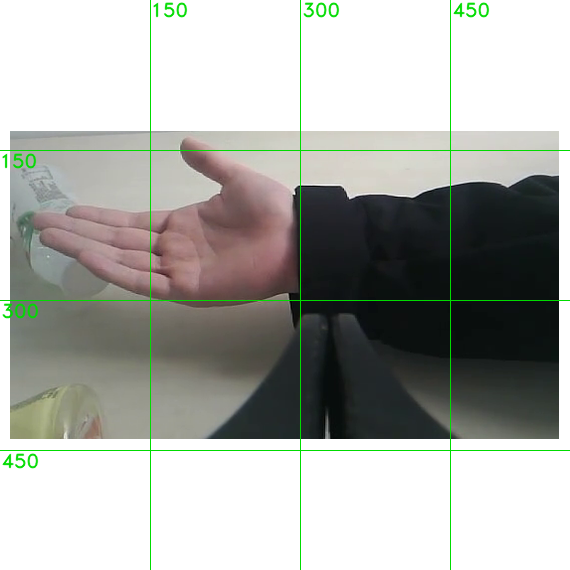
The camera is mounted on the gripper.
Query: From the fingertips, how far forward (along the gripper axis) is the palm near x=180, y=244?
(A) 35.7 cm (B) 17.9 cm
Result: B
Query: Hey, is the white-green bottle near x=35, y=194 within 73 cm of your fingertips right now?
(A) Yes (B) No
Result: A
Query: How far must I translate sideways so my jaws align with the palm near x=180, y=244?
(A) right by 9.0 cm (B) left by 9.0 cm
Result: B
